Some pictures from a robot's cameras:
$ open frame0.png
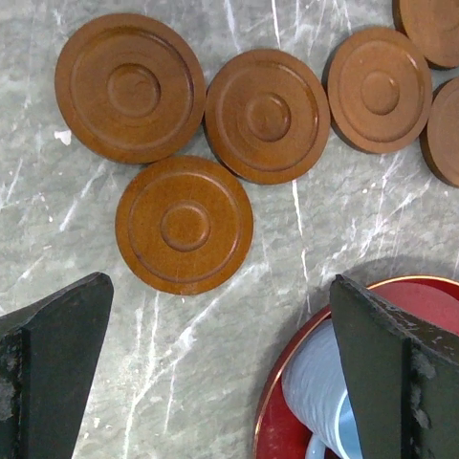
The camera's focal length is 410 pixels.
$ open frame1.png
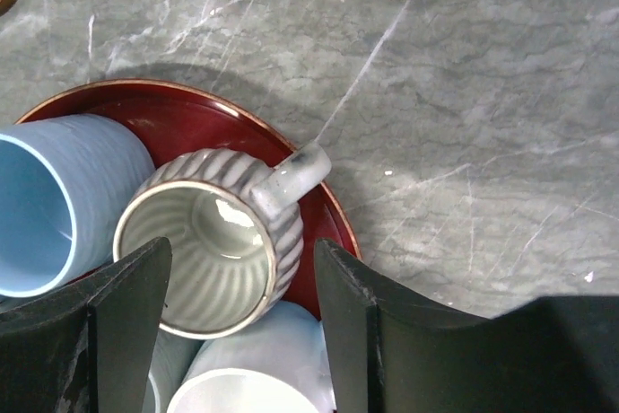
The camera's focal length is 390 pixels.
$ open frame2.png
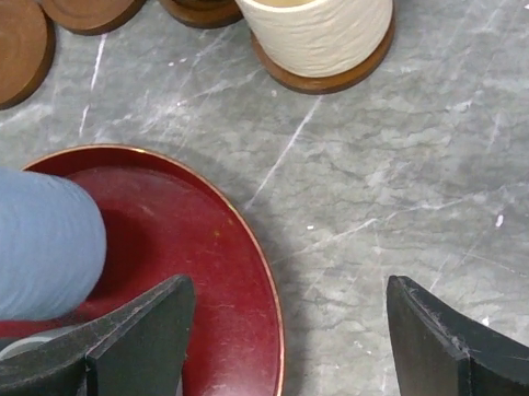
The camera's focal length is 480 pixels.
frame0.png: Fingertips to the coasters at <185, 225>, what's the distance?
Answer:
18.3 centimeters.
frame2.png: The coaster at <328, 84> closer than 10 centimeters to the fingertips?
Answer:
Nope.
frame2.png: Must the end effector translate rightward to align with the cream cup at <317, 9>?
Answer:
Yep.
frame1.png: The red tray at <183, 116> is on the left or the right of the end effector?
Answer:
Left.
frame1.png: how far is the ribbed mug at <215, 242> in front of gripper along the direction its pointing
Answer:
6.4 centimeters.
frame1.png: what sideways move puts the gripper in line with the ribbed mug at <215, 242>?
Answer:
Left: 2.2 centimeters.
